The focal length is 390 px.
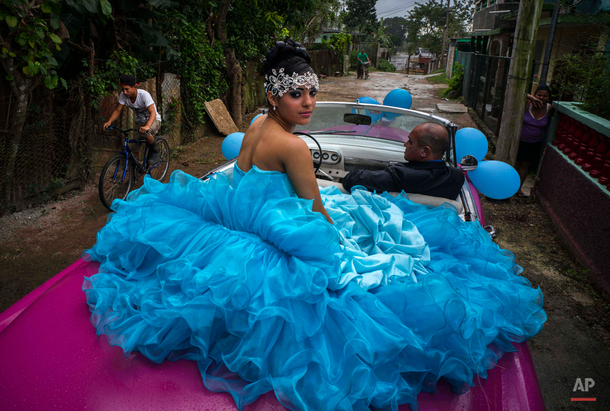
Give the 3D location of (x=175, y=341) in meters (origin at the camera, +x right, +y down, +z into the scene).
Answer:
(-0.49, 0.52, 1.48)

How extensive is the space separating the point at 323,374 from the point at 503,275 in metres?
1.12

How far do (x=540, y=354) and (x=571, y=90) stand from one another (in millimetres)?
4425

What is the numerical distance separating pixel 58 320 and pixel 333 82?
21974 millimetres

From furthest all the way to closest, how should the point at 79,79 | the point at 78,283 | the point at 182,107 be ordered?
the point at 182,107, the point at 79,79, the point at 78,283

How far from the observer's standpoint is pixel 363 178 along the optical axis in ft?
9.09

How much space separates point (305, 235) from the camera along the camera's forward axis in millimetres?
1552

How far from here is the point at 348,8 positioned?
52312 millimetres

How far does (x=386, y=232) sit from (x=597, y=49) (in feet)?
26.1

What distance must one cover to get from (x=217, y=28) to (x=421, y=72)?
35266 millimetres

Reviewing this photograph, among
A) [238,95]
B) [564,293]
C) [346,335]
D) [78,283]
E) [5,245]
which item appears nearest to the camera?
[346,335]

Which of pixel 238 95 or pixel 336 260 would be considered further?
pixel 238 95

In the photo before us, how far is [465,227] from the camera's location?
7.43 feet

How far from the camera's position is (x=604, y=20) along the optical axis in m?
7.24

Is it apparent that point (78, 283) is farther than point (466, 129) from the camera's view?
No

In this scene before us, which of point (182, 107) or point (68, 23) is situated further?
point (182, 107)

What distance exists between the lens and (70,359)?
1.48 meters

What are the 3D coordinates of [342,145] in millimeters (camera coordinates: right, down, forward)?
(353, -557, 3631)

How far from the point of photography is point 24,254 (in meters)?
4.43

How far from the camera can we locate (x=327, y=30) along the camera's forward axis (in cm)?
3641

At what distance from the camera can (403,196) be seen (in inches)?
99.5

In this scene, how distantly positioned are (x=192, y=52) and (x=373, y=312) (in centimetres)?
836

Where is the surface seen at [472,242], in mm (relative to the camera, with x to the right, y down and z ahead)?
(889, 195, 2072)
